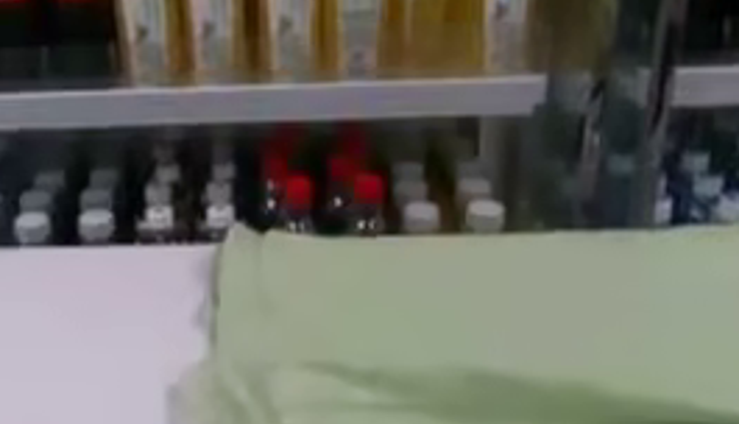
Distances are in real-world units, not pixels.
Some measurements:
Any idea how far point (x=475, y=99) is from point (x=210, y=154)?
approximately 14.6 inches

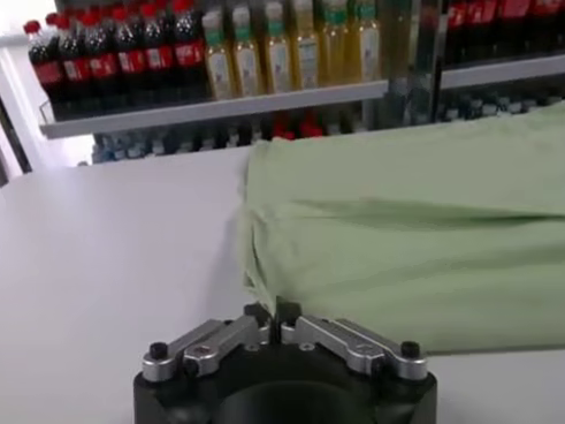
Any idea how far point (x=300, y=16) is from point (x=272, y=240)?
approximately 30.0 inches

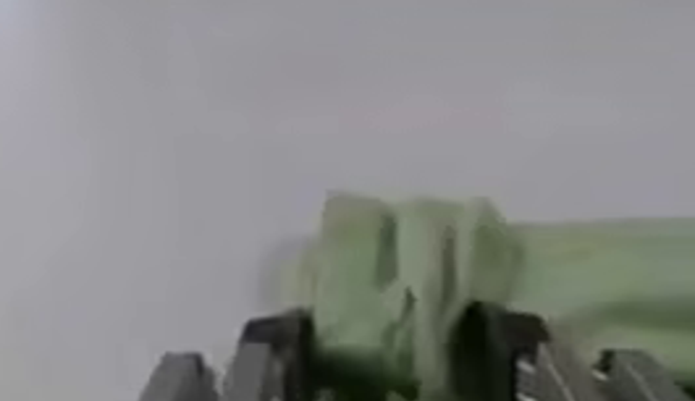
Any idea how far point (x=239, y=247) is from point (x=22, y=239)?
approximately 2.9 inches

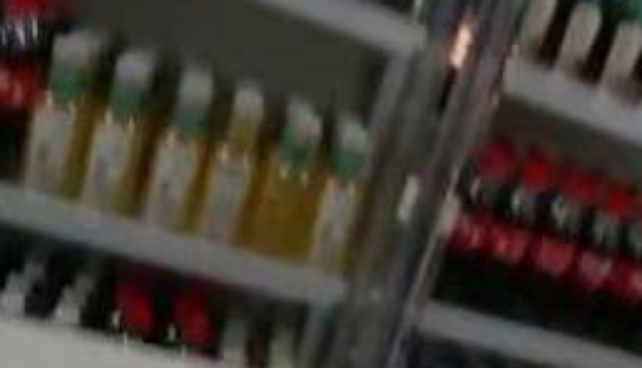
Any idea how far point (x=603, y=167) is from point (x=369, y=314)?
approximately 26.2 inches

